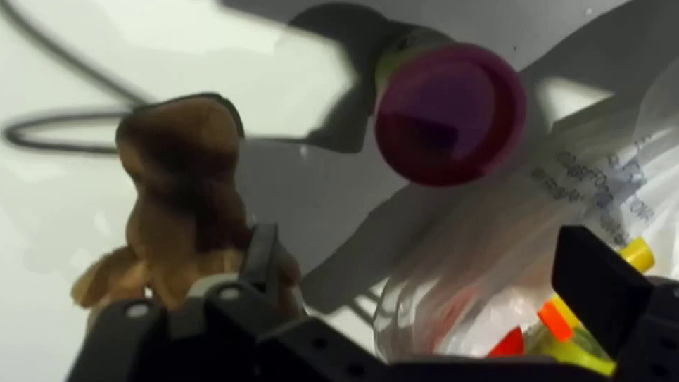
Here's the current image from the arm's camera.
Camera-to-spot at (189, 162) range? In millimetres, please. 202 mm
Let me know the depth of the brown plush toy located at (178, 169). In millimetres, please. 201 mm
Work out how far the spot at (31, 283) is from the camera's viewpoint. In millimetres, please. 277 mm
How do the spot at (608, 62) and the pinkish-purple lid located at (449, 115) compare, which is closer to the camera? The pinkish-purple lid located at (449, 115)
